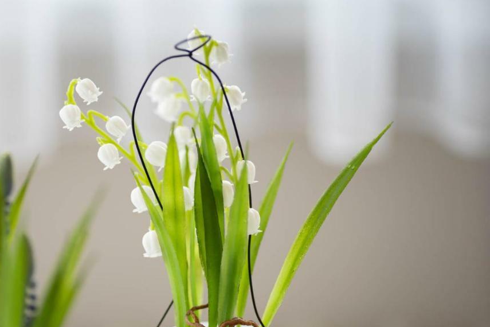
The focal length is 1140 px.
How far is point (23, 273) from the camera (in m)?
0.45
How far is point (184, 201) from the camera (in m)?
0.51
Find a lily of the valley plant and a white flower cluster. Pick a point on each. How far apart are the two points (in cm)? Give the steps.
Lily of the valley plant: pixel (200, 191), depth ≈ 49.9 cm
White flower cluster: pixel (183, 133), depth ≈ 52.7 cm
Gap across the image ≈ 2.8 cm
Depth gap = 52.7 - 49.9 = 2.8 cm
Straight-line distance = √(gap across the image² + depth gap²) = √(2.8² + 2.8²) = 4.0 cm
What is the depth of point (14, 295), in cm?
45.0
